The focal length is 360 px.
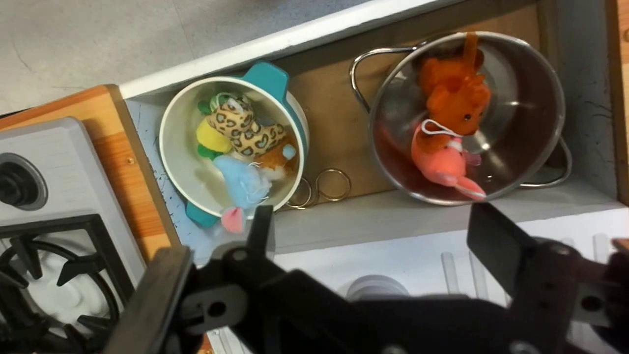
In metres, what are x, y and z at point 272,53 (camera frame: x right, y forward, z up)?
(-0.029, 0.258, 0.089)

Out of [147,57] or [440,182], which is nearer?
[440,182]

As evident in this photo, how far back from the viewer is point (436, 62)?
0.866 ft

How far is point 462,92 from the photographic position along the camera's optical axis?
0.266 metres

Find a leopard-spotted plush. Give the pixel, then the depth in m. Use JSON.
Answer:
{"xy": [245, 128], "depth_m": 0.290}

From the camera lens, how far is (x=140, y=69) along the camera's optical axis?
87.7 centimetres

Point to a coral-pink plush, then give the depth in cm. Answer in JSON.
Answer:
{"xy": [437, 160], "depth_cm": 28.5}

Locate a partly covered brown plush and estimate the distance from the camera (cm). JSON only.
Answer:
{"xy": [275, 159], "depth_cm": 31.8}

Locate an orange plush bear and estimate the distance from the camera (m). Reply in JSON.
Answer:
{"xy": [456, 98], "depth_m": 0.269}

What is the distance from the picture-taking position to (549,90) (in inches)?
9.48

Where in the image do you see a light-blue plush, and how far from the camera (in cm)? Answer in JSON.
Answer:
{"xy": [243, 182], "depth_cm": 31.0}

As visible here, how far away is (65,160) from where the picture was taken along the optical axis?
268mm

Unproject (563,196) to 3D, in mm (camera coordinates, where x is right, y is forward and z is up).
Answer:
(176, 254, -14)

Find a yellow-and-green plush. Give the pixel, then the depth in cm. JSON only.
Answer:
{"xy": [212, 136], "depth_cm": 32.5}

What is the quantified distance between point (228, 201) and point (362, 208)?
0.402 ft

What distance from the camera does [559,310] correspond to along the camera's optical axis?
0.078 meters

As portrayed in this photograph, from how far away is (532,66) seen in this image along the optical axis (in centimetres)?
24.1

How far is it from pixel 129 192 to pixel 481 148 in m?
0.296

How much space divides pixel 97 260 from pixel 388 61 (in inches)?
11.46

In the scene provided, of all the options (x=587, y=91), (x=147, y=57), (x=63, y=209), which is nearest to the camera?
(x=587, y=91)

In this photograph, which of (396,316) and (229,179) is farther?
(229,179)

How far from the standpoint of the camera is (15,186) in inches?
10.91

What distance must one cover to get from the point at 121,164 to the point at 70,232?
69 millimetres
